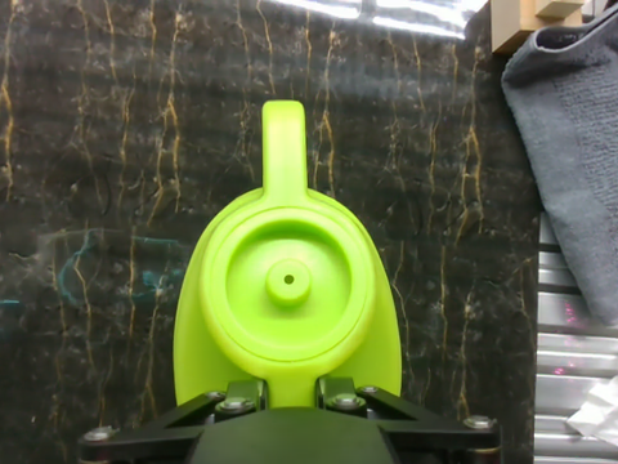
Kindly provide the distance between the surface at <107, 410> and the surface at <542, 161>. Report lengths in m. Looks like 0.473 m.
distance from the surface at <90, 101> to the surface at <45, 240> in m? Roughly 0.133 m in a straight line.
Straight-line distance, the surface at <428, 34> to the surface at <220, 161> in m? My estimate is 0.244 m.
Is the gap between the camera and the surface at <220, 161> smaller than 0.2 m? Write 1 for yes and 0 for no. 0
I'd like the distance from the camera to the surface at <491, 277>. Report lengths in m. Around 0.578 m.
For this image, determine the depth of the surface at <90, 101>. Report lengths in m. Roughly 0.535 m from the viewpoint.
